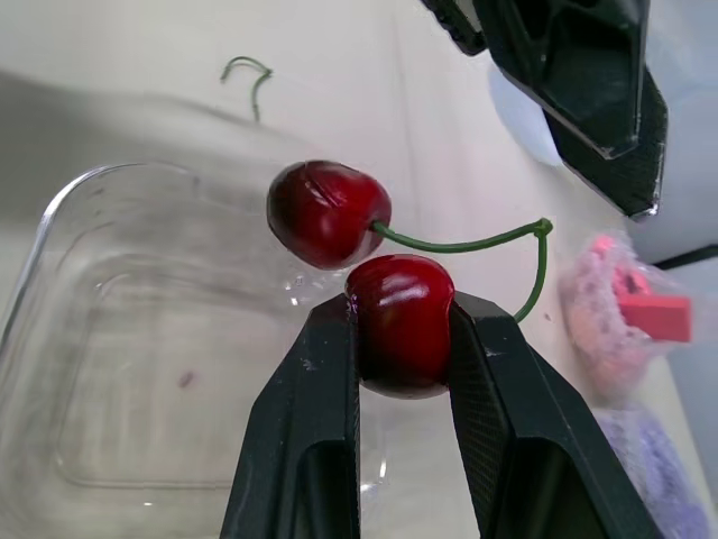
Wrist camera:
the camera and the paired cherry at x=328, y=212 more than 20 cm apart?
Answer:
nope
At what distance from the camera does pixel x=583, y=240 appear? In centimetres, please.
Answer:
around 53.2 cm
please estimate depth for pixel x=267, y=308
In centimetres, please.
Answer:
around 27.3 cm
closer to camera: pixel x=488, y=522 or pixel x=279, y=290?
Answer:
pixel x=488, y=522
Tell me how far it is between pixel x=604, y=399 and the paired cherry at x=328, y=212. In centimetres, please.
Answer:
around 44.0 cm
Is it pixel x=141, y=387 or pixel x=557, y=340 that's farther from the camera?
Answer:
pixel x=557, y=340
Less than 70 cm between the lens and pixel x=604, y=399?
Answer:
yep
